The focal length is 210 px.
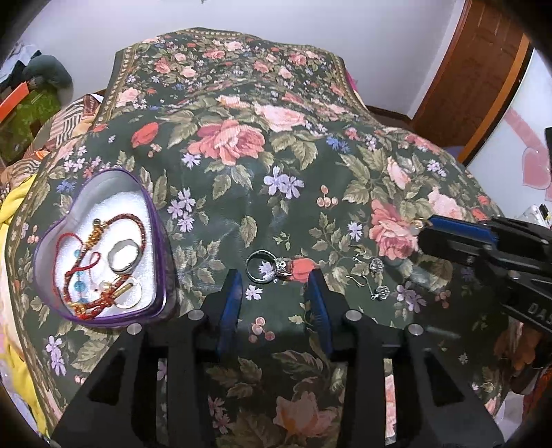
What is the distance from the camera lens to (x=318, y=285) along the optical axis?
10.2 centimetres

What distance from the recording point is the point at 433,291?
0.13 m

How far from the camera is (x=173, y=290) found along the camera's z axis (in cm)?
10.4

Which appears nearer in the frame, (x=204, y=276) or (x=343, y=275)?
(x=204, y=276)

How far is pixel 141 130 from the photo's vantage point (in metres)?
0.15

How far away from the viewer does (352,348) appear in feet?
0.20

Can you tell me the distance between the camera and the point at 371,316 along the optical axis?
12.4cm

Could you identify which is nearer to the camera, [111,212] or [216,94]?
[111,212]

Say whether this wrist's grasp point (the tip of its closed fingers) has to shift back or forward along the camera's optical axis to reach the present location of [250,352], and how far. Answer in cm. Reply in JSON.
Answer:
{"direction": "back", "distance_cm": 3.3}

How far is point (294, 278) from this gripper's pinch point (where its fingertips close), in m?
0.01

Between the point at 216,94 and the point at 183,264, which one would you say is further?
the point at 216,94

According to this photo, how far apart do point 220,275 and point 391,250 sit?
0.438 ft

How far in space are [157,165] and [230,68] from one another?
424mm

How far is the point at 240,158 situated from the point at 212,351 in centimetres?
12.3

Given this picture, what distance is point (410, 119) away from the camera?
1.69m

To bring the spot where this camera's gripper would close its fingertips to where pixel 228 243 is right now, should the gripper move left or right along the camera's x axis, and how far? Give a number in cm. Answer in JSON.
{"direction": "left", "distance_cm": 3.0}

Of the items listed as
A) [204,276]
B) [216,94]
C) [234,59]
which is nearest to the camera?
[204,276]

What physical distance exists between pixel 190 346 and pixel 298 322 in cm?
7.1

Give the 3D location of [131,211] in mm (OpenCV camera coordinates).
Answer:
(-87, -6, 105)

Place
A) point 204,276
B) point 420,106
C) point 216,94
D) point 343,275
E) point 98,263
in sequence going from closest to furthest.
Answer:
point 98,263 → point 204,276 → point 343,275 → point 216,94 → point 420,106

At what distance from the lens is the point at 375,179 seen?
0.18 meters

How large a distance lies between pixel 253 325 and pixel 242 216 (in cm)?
6.9

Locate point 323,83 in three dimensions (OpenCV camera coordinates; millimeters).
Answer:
(142, -421, 536)

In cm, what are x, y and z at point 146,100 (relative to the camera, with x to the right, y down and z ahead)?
(-25.7, -24.0, 30.7)

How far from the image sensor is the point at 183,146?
0.14 metres

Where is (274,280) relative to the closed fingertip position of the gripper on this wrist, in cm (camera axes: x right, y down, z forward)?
(-0.1, 0.2, 0.1)

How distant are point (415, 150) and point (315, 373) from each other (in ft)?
0.83
